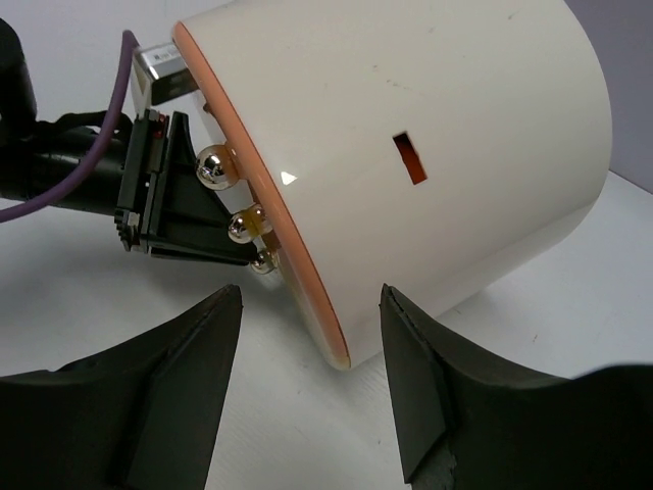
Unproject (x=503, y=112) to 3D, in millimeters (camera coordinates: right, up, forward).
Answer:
(81, 63, 181)

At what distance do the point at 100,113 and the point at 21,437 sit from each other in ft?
0.90

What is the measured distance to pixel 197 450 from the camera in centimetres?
10.1

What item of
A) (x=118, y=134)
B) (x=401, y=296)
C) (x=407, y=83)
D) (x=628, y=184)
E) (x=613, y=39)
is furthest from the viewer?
(x=628, y=184)

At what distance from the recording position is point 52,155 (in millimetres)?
249

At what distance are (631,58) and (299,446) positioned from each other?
44.3cm

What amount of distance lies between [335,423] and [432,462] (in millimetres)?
293

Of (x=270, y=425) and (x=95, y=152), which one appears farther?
(x=270, y=425)

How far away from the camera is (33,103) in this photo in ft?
0.78

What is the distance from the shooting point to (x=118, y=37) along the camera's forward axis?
20.42 inches

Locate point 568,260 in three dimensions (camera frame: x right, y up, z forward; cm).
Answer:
(24.3, -1.0, 39.7)

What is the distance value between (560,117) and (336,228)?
4.80 inches

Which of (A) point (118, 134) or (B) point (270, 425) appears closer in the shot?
(A) point (118, 134)

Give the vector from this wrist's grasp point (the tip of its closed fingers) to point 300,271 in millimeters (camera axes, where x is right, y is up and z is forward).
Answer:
(-5, 8, 20)

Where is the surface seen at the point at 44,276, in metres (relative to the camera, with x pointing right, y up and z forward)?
(-0.291, -0.026, 0.407)

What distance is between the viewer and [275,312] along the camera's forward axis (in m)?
0.39

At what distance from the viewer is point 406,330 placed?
0.10 m

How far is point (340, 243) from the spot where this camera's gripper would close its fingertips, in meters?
0.03

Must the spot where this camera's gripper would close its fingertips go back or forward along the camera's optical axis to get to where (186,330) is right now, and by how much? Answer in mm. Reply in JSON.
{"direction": "back", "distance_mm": 51}

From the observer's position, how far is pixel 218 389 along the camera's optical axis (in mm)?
121

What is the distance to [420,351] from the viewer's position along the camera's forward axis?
3.48 inches

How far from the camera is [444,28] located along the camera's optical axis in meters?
0.18

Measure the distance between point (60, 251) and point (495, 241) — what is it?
424 millimetres

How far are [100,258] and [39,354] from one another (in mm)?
106

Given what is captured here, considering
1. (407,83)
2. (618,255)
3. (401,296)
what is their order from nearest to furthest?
(401,296) < (407,83) < (618,255)

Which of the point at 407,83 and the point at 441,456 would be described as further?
the point at 407,83

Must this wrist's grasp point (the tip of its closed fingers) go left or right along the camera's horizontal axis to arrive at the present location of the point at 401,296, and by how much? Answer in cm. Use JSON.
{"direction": "right", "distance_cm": 3.1}
